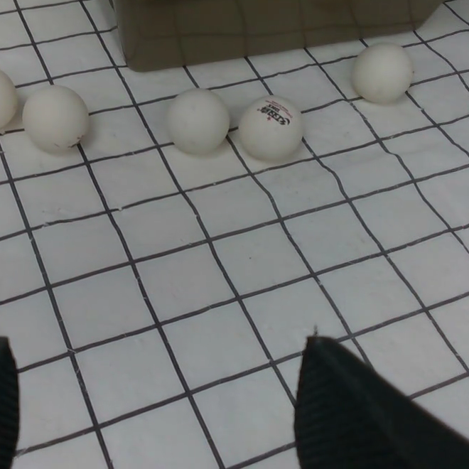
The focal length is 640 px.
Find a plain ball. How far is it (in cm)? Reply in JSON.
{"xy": [384, 68], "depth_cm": 44.2}
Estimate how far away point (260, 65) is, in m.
0.48
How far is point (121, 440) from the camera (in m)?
0.31
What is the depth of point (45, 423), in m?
0.31
